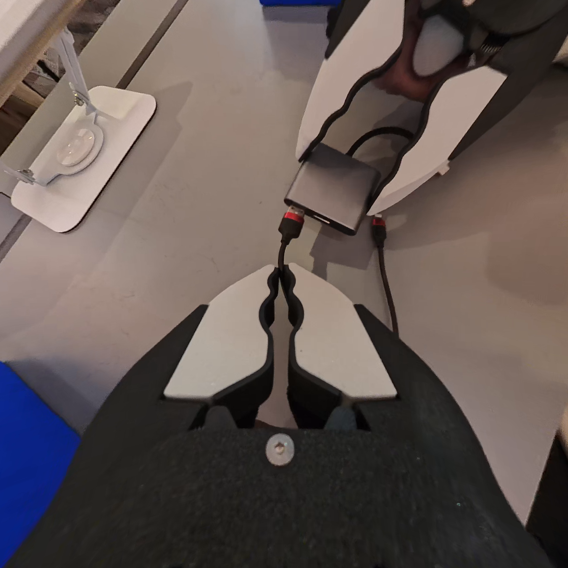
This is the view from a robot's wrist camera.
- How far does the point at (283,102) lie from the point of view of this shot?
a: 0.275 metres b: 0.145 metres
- a: 0.275 metres
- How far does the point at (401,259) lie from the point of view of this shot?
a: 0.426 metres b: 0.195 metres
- b: 0.195 metres
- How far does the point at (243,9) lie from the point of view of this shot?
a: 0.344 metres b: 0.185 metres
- a: 0.344 metres
